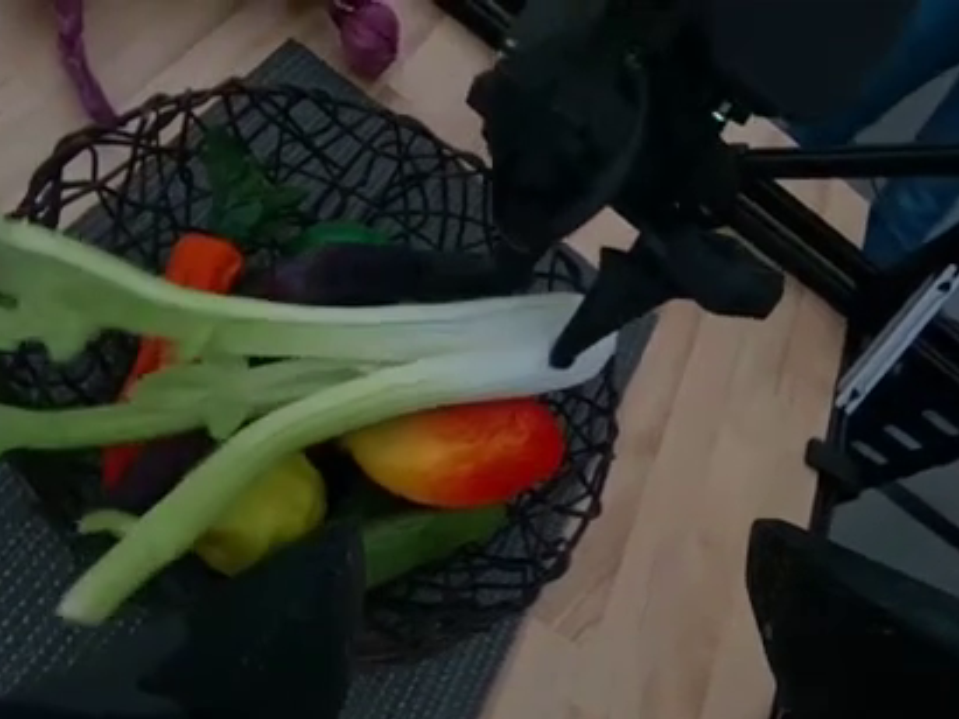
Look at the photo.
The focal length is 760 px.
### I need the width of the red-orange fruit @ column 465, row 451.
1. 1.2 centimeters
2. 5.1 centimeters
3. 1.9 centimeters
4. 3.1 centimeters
2. 5.1 centimeters

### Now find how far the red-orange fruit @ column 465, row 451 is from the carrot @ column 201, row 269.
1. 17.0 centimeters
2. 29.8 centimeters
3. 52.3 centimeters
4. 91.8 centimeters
1. 17.0 centimeters

